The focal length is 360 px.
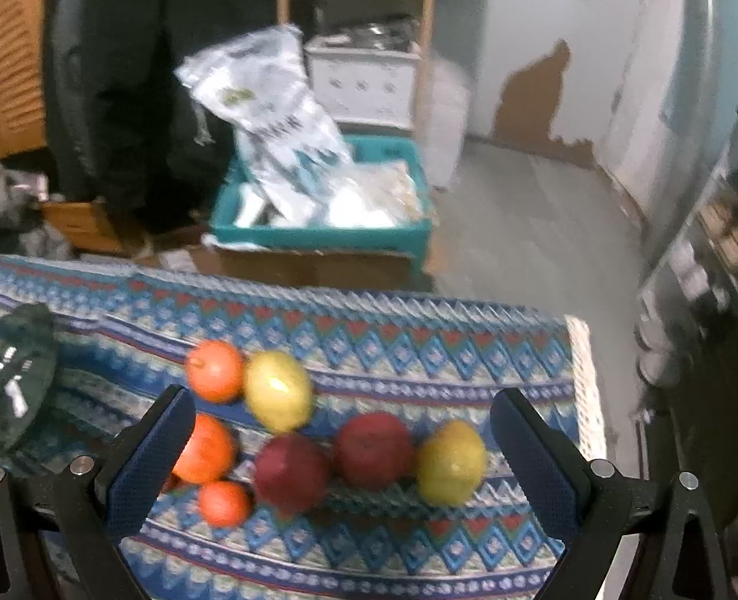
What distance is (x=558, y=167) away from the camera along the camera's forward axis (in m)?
1.442

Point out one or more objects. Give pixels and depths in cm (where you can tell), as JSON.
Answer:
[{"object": "dark glass bowl", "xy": [8, 386]}, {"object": "blue patterned tablecloth", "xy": [358, 555], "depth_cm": 26.5}]

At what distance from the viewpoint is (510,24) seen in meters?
1.042

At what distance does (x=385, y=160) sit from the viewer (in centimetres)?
70.7

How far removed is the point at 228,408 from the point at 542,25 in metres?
1.631

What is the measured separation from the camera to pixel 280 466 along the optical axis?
25.7 centimetres

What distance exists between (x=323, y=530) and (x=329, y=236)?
1.319 ft

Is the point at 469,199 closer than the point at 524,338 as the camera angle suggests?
No

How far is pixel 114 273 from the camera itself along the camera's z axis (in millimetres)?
421

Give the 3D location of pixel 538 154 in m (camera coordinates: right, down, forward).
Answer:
(0.823, -0.683, 1.488)

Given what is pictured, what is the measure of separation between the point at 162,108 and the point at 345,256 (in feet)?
1.502

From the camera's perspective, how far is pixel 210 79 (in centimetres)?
44.1

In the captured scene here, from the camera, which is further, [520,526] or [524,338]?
[524,338]

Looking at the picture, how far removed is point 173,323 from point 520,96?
5.154ft

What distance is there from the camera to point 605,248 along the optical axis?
1109 millimetres

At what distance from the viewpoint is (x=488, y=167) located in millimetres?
1358

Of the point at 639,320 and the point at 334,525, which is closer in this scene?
the point at 334,525

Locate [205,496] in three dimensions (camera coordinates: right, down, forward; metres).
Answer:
(-0.138, 0.172, 0.255)
